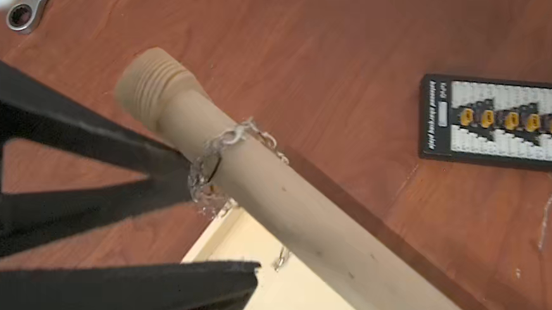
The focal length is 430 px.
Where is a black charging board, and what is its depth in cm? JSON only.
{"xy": [488, 121], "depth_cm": 34.9}
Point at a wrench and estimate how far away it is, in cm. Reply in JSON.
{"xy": [23, 16], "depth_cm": 44.2}
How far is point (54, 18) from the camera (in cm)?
43.9
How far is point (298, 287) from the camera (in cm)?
33.8
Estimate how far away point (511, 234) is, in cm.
33.8
